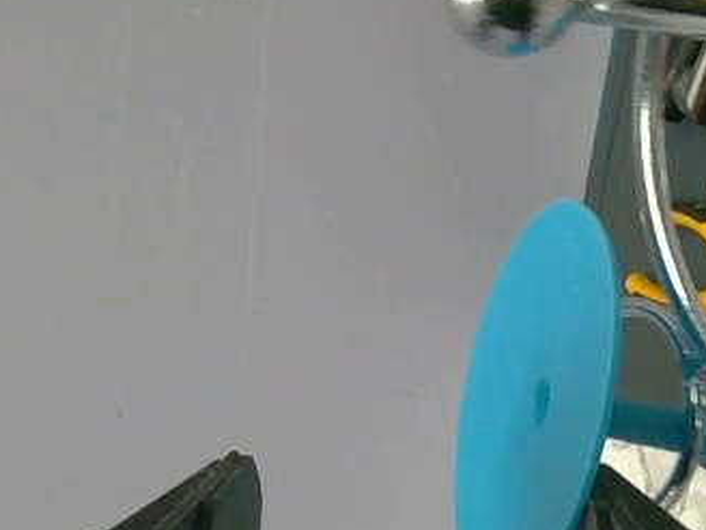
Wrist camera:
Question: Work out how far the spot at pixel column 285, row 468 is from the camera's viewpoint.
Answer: 568 millimetres

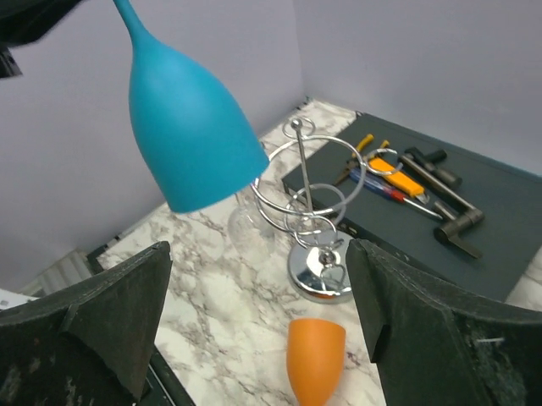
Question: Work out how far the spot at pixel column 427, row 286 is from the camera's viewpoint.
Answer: 90 millimetres

